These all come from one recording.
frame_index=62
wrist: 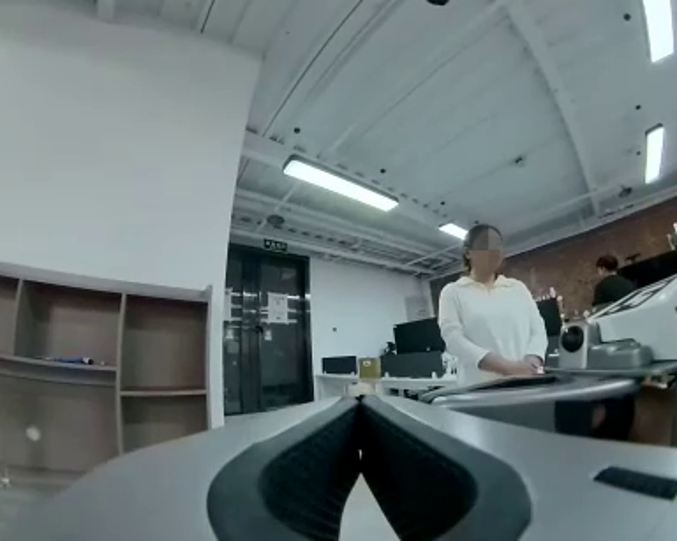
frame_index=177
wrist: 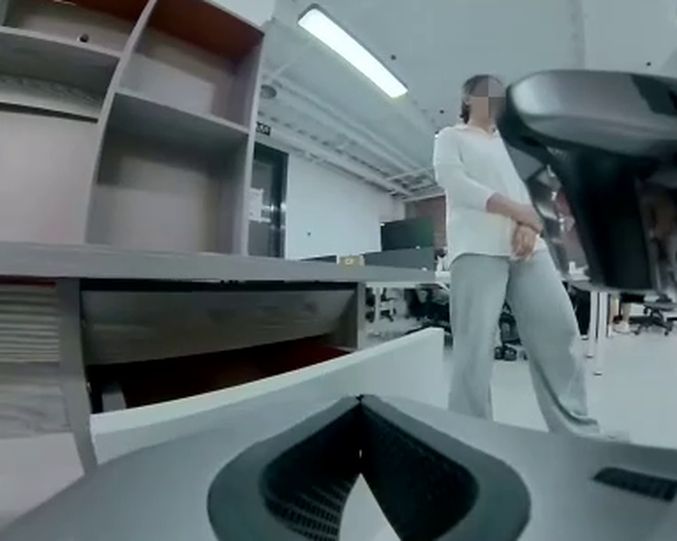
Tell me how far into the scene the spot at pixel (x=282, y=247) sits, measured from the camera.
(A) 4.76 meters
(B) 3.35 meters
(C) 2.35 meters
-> (B) 3.35 meters
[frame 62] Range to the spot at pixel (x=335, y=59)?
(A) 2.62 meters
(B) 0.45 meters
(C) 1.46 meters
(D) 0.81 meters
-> (C) 1.46 meters
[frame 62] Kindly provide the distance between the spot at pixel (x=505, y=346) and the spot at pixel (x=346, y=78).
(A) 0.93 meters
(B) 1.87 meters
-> (B) 1.87 meters
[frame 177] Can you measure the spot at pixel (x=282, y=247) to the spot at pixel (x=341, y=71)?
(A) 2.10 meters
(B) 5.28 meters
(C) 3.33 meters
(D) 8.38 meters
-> (A) 2.10 meters
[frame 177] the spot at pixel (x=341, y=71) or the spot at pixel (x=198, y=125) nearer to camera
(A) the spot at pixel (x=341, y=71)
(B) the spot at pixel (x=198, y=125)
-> (B) the spot at pixel (x=198, y=125)
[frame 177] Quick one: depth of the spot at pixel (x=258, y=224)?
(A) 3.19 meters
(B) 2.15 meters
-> (A) 3.19 meters
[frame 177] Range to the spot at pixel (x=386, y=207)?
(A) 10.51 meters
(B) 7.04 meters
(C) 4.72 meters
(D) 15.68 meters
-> (C) 4.72 meters
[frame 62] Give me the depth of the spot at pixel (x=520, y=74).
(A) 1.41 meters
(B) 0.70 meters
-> (A) 1.41 meters
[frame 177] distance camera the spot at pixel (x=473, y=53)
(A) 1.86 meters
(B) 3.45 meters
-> (A) 1.86 meters
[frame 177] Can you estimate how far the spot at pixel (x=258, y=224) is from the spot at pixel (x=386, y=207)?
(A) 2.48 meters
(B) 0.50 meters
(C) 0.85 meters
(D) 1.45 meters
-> (A) 2.48 meters
